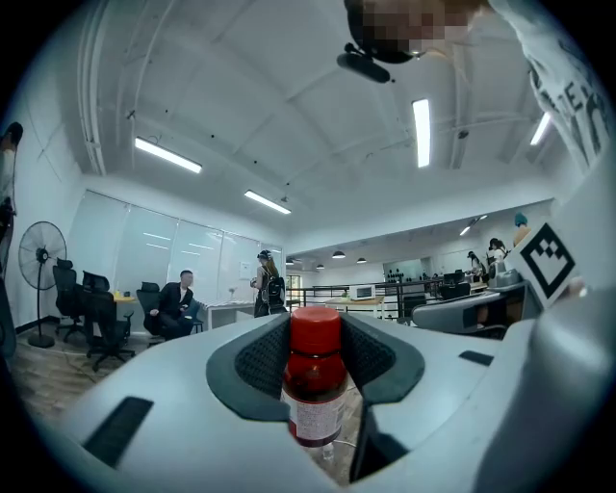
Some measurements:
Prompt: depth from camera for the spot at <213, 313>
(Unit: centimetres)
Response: 272.5

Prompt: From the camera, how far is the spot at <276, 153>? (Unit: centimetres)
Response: 284.2

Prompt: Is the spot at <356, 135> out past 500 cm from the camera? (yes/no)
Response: no

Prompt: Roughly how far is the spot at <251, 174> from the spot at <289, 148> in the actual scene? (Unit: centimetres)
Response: 104.8

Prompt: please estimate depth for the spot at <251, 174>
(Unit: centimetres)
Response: 304.9

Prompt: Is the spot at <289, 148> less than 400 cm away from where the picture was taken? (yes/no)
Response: yes

